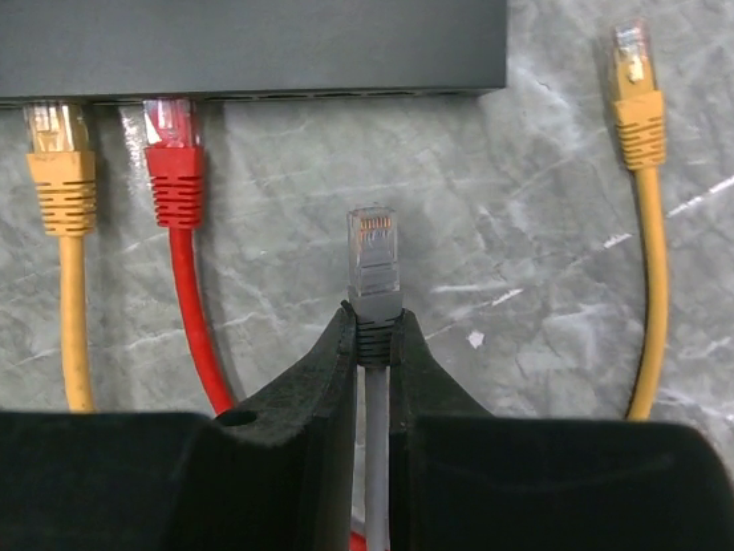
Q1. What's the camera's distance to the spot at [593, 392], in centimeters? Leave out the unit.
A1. 18.1

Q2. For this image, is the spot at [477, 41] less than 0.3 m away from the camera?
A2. Yep.

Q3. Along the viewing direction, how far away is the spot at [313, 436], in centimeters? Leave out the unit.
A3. 6.5

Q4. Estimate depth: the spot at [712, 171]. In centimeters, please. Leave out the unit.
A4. 16.4

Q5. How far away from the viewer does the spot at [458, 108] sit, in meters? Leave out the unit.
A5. 0.154

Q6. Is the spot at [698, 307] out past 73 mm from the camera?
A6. Yep.

